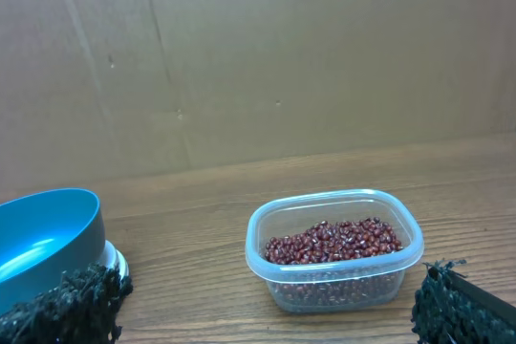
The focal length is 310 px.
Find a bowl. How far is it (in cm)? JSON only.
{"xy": [357, 283], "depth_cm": 26.3}
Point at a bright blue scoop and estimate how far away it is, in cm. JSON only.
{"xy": [37, 235], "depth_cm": 37.3}
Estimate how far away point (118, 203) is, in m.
0.551
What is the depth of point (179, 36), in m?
0.543
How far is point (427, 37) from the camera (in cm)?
55.2
